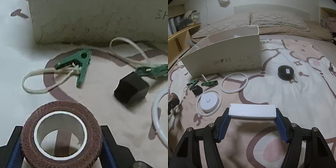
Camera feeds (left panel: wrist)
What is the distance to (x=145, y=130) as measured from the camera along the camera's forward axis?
0.160 m

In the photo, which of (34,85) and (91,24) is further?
(91,24)

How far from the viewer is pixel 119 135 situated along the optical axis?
156 mm

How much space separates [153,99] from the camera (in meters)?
0.183

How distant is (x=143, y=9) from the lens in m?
0.199

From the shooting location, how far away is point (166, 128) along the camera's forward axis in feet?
0.532

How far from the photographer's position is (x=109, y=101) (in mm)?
178

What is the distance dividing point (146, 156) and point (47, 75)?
0.125 m

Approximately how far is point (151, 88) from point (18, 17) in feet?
0.698

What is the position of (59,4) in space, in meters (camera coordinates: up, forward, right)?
(0.086, 0.190, -0.025)

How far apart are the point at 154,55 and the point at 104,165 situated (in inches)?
6.81

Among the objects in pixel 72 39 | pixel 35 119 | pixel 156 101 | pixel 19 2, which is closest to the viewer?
pixel 35 119

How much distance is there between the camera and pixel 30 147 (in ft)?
0.299

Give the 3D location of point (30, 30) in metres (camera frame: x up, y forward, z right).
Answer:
(0.074, 0.244, -0.073)

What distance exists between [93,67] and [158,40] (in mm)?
106

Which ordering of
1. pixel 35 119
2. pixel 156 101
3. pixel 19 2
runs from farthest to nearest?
pixel 19 2
pixel 156 101
pixel 35 119

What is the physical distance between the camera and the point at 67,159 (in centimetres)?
8.9

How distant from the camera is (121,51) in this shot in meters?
0.227

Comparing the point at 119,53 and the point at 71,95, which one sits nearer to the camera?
the point at 71,95

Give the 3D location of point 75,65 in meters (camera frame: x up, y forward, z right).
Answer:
(0.019, 0.196, -0.009)

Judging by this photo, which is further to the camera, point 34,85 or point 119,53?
point 119,53

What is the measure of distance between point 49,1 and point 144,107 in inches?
5.77

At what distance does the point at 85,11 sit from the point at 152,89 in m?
0.111
